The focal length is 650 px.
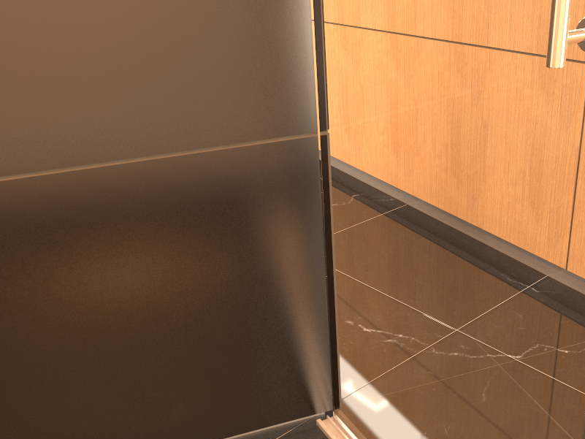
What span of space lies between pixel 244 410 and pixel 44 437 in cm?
54

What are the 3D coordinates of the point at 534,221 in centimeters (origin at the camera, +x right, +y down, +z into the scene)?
(39, 0, 103)

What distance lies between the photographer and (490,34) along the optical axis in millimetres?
1022

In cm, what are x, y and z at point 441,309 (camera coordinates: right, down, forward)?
(31, 19, 133)

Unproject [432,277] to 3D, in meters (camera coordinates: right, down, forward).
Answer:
(0.29, 0.12, 1.33)

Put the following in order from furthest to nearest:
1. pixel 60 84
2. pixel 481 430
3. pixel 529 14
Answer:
pixel 60 84
pixel 481 430
pixel 529 14

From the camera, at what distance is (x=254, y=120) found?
1.59 meters

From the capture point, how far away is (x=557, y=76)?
0.92 metres

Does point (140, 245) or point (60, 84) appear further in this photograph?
point (140, 245)

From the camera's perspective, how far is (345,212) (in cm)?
160

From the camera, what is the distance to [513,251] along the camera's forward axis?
3.58 ft

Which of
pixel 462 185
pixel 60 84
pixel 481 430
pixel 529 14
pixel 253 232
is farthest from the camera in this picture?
pixel 253 232

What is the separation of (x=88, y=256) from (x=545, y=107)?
111 centimetres

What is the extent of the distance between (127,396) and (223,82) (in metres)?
0.88

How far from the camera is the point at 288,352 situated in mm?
1867

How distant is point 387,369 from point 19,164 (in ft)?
3.24

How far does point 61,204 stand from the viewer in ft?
5.03

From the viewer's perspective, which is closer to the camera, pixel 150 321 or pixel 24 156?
pixel 24 156

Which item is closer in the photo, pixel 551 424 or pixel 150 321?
pixel 551 424

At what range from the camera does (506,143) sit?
105 centimetres

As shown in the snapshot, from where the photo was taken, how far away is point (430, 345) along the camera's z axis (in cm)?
140

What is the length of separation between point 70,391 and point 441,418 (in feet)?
3.13

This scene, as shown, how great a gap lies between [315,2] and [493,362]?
2.91 feet
